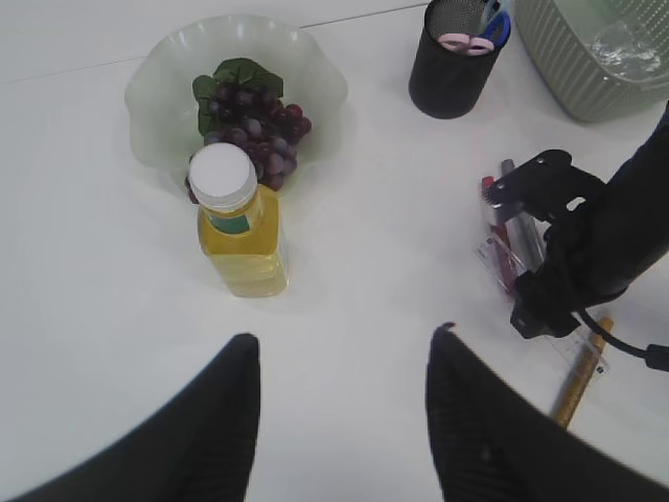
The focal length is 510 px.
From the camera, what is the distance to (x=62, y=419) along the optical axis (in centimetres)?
45.2

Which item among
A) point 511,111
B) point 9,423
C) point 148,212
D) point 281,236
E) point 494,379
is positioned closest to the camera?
point 494,379

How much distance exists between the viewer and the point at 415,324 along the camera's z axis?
0.49 m

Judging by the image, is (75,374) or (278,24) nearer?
(75,374)

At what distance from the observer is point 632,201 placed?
11.79 inches

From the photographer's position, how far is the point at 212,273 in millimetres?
501

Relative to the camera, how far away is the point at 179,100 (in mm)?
546

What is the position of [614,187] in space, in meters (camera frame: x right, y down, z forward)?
(0.169, -0.028, 0.315)

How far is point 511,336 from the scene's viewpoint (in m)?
0.48

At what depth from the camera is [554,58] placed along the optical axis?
541 mm

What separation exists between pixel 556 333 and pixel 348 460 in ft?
0.67

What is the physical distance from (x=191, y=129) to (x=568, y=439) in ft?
1.74

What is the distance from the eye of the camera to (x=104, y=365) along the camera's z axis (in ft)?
1.54

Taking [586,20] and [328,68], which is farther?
[586,20]

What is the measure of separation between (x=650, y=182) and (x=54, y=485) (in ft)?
1.01

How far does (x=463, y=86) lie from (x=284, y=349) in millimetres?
312

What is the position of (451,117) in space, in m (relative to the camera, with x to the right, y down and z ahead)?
(0.127, -0.128, 0.567)

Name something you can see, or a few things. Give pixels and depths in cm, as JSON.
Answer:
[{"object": "pen holder", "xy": [448, 74], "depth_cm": 50.3}]
